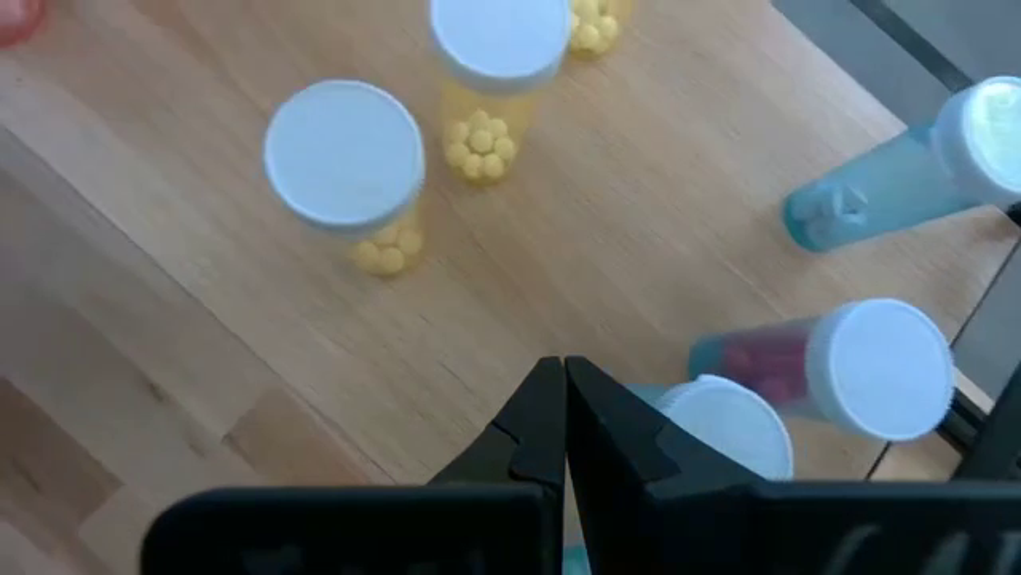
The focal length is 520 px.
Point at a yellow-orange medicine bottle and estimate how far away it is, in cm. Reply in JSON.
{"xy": [345, 154], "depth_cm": 8.7}
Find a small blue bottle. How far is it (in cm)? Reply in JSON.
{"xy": [945, 170], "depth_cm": 11.0}
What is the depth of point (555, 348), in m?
0.15
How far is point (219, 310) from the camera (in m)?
0.14
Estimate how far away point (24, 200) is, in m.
0.27
